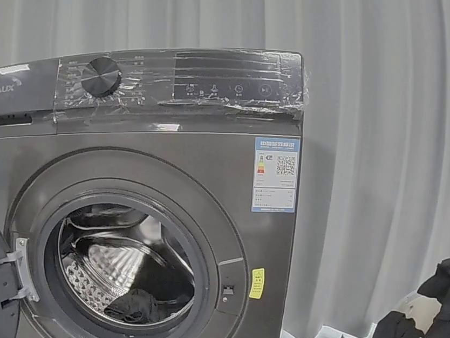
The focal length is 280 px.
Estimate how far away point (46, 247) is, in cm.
46.5
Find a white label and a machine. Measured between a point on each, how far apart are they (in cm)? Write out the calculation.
White label: at (274, 173), depth ≈ 40.3 cm
Machine: at (131, 224), depth ≈ 75.9 cm
Offset in the image plane ≈ 31.8 cm
Depth offset = 75.9 − 40.3 = 35.6 cm
Straight-line distance = √(offset in the image plane² + depth offset²) = √(31.8² + 35.6²) = 47.7 cm
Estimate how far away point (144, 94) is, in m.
0.382
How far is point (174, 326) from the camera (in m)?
0.542
